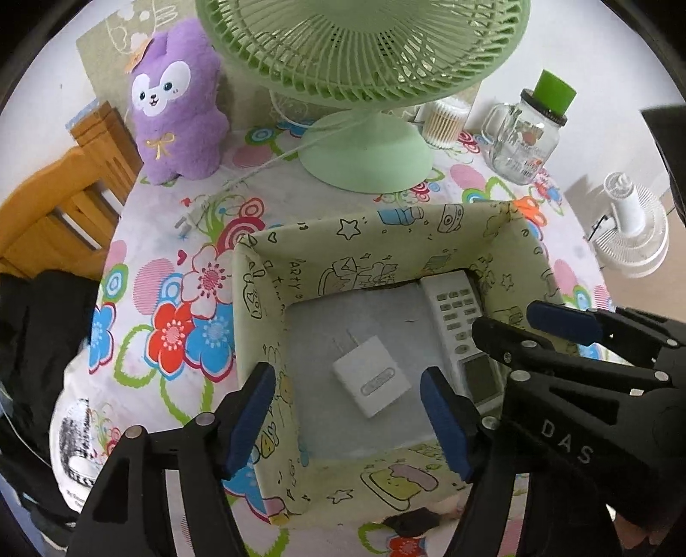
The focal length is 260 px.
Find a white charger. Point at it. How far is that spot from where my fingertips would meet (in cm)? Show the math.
Where the fingertips would meet: at (345, 367), depth: about 13.1 cm
White charger: at (370, 377), depth: about 16.9 cm
Ahead = object depth - fingertip depth = 16.9 - 13.1 = 3.8 cm
Right of the fingertips: about 1.7 cm
Down from the fingertips: about 1.7 cm
Straight-line distance = sqrt(ahead^2 + right^2 + down^2) = sqrt(3.8^2 + 1.7^2 + 1.7^2) = 4.5 cm
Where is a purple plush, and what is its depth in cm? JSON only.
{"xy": [180, 115], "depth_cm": 19.5}
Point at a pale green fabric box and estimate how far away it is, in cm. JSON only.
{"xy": [257, 300], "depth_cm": 13.3}
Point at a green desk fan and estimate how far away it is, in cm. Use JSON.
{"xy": [365, 158], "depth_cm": 27.1}
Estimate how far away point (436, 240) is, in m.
0.17
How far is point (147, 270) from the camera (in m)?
0.23
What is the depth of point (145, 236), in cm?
24.4
